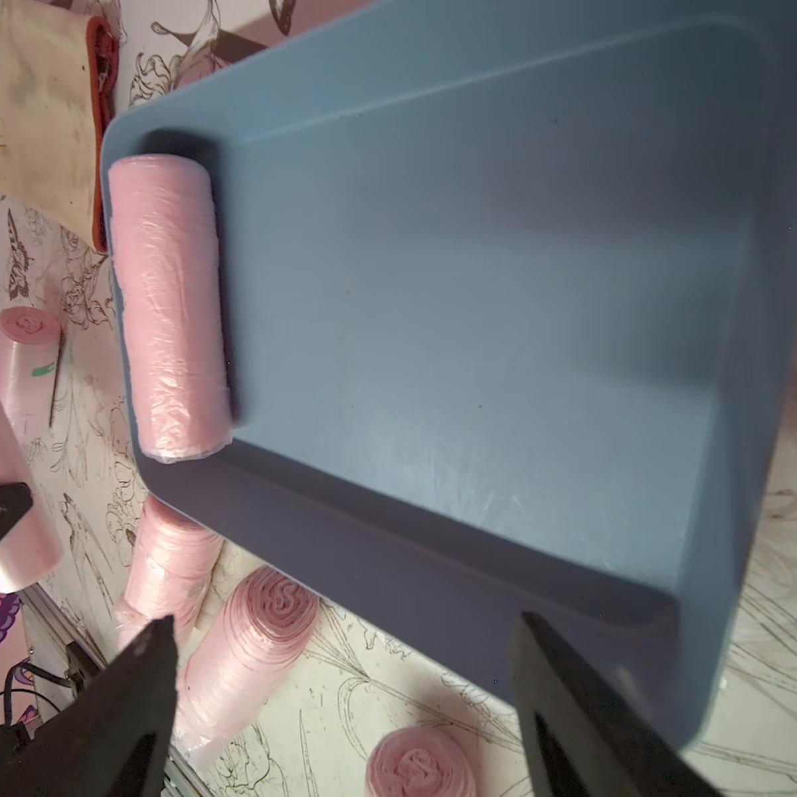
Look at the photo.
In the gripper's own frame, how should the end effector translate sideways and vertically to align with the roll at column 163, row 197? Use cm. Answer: Left 8.6 cm, up 7.0 cm.
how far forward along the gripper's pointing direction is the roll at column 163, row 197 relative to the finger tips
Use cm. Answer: About 16.0 cm.
